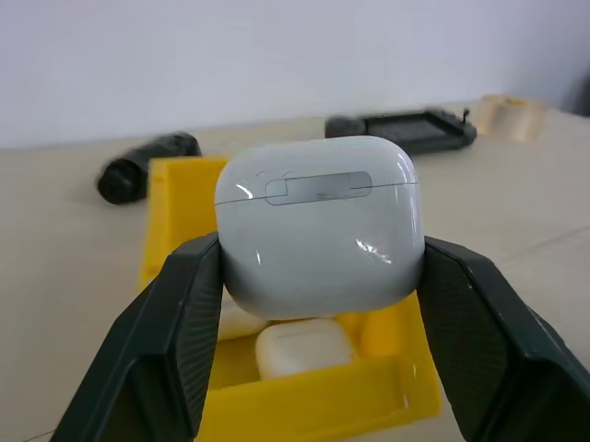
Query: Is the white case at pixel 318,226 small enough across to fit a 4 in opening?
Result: Yes
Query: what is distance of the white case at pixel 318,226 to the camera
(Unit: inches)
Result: About 4 in from the camera.
